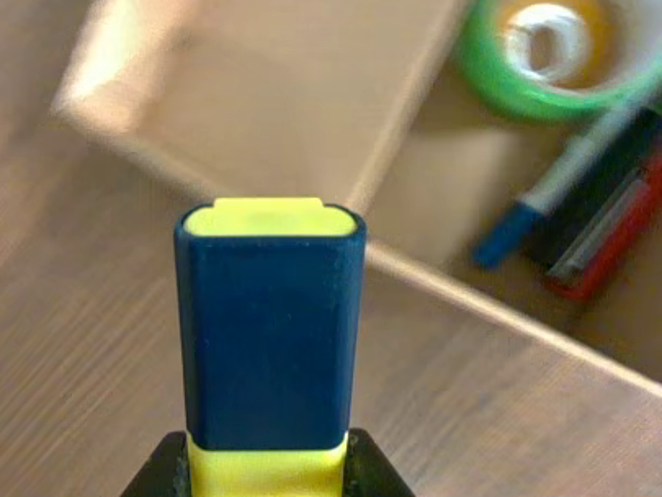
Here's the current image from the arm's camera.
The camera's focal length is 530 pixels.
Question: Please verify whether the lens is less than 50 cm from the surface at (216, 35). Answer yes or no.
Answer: Yes.

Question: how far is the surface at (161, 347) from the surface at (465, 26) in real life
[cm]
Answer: 24.4

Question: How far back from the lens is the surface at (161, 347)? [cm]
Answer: 31.0

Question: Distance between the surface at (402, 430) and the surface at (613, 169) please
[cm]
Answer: 17.7

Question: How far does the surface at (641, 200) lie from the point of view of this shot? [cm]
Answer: 27.9

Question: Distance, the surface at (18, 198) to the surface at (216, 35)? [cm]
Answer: 16.5

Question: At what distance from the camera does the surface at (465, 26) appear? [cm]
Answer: 28.3

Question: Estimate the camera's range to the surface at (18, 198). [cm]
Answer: 30.7

